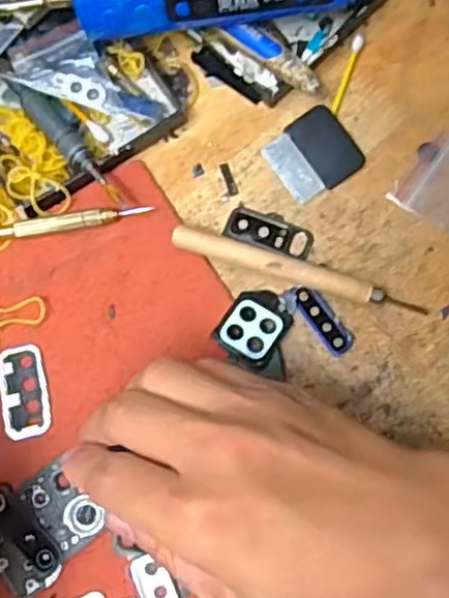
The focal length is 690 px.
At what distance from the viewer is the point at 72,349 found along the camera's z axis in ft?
1.10

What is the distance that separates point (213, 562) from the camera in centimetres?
23.0

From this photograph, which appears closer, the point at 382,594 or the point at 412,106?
the point at 382,594

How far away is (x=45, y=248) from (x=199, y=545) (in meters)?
0.18

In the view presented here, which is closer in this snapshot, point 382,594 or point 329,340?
point 382,594

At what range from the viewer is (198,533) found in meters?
0.23

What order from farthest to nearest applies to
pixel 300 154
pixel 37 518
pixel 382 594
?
pixel 300 154
pixel 37 518
pixel 382 594

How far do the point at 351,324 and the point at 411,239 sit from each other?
0.05 meters

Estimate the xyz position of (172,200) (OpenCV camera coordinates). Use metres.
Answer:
(-0.026, -0.050, 0.351)

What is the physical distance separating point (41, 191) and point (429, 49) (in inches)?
8.41

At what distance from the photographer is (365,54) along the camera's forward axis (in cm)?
36.2

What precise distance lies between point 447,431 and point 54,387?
185 mm

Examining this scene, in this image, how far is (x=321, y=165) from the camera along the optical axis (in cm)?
34.8

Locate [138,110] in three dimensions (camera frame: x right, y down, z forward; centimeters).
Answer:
(-4.4, -9.7, 36.0)

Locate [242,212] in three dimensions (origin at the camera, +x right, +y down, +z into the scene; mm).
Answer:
(10, -44, 349)

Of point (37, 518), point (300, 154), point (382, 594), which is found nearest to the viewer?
point (382, 594)

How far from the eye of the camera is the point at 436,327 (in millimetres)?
328

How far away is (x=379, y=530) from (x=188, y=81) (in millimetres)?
247

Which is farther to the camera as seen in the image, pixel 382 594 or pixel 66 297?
pixel 66 297

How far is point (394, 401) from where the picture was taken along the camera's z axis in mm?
321

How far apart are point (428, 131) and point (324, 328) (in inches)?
4.60

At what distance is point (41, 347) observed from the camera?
1.098ft

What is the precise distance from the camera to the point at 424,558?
229 millimetres
